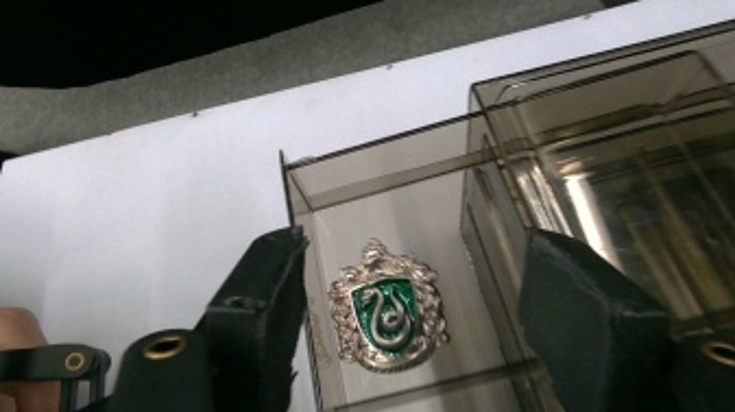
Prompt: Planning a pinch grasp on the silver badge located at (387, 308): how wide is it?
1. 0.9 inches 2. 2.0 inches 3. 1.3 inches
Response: 3.

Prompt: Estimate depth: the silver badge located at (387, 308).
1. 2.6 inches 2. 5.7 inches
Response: 2.

